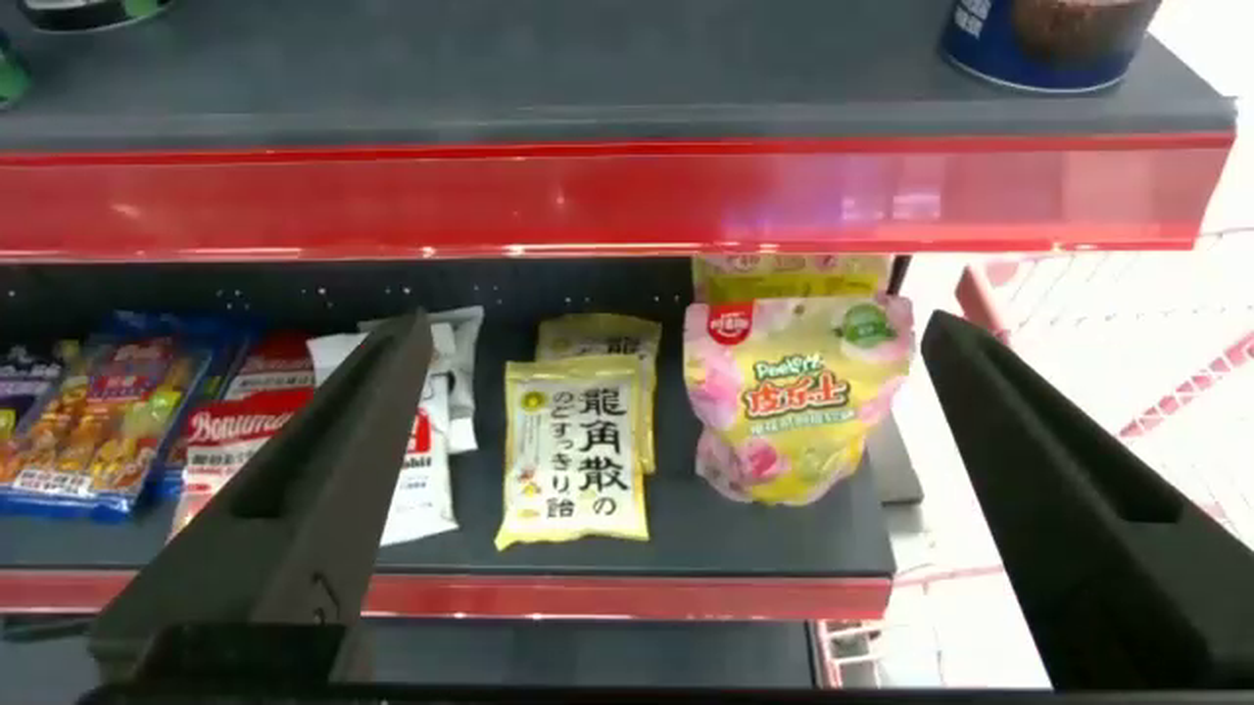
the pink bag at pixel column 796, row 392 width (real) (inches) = 6.0
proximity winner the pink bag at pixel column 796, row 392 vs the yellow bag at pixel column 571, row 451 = pink bag
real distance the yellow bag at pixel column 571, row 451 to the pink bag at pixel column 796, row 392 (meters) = 0.211
